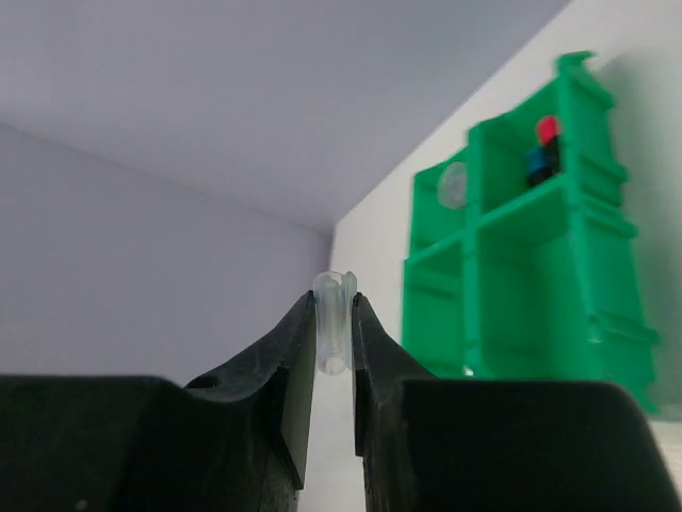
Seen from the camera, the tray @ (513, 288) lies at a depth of forty-one centimetres.
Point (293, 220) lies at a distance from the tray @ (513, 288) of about seventy-three centimetres.
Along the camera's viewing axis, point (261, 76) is sixty-seven centimetres out.
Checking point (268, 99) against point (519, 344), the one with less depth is point (519, 344).
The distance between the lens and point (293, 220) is one hundred six centimetres.
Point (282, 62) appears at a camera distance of sixty-five centimetres.
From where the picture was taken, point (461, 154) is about fifty-six centimetres away.
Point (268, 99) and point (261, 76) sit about five centimetres from each other.
